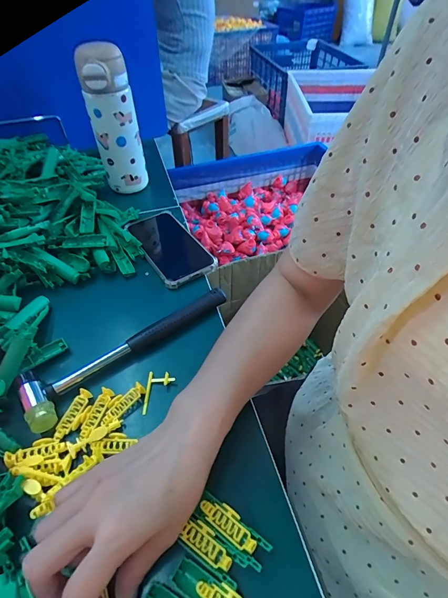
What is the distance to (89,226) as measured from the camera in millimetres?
466

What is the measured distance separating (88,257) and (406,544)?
0.450 metres

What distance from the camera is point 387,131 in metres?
0.206

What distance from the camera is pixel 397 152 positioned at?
0.659 ft

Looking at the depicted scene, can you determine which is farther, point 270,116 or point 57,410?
point 270,116

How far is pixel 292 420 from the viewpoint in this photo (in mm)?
395

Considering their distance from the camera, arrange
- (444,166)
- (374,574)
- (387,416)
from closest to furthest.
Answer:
(444,166)
(387,416)
(374,574)

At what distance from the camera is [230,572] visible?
0.234 m

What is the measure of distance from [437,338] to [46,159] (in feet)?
1.970

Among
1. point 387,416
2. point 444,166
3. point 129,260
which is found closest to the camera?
point 444,166

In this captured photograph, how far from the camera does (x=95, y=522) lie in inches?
8.13

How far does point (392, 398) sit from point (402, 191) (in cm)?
13.4

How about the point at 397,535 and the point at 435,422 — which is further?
the point at 397,535

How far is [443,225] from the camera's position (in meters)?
0.157

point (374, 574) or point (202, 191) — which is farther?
point (202, 191)

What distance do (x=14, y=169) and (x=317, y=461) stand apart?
22.06 inches

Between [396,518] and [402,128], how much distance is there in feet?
0.914

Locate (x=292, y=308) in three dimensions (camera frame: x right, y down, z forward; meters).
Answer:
(0.066, 0.009, 0.317)

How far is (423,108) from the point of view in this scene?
0.186 meters

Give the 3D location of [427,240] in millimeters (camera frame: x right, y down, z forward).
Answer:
(101, -29, 164)

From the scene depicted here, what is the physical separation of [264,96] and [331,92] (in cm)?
52.9

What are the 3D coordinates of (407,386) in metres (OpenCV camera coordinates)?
(0.114, 0.055, 0.206)

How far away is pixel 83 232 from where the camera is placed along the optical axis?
46.0 cm
